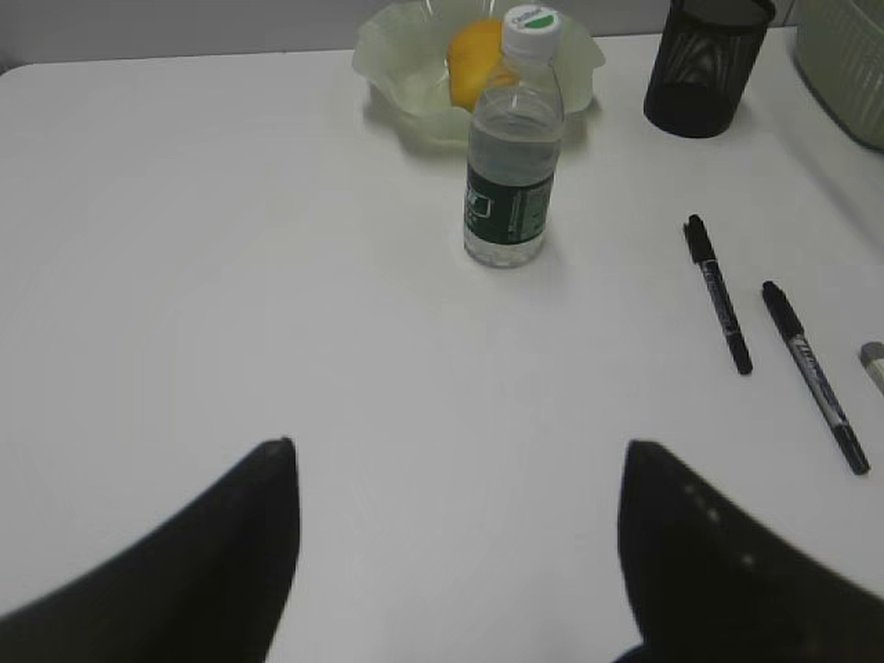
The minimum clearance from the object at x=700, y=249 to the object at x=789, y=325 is 26 mm.
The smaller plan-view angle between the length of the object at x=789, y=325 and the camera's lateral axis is 86°.
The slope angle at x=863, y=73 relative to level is 85°.
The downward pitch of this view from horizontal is 51°.
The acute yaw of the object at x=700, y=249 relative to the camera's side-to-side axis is 88°.
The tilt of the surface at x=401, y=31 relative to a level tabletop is 50°.
